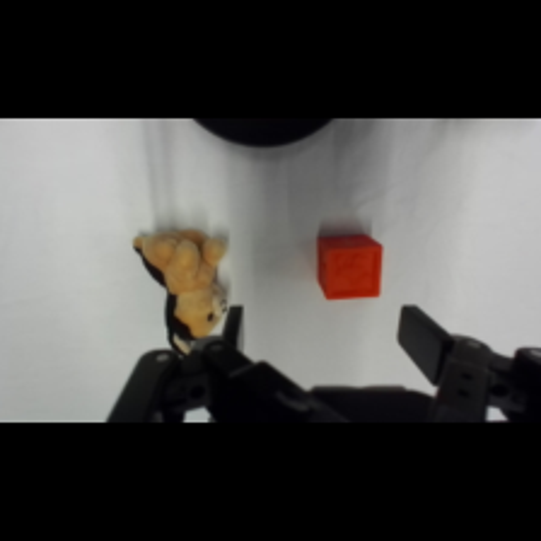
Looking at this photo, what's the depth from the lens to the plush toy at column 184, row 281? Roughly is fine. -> 29 centimeters
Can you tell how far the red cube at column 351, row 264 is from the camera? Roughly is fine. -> 29 centimeters
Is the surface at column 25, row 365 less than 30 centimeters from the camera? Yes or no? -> No
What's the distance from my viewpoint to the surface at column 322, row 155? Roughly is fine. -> 31 centimeters
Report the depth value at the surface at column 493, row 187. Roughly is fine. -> 31 centimeters
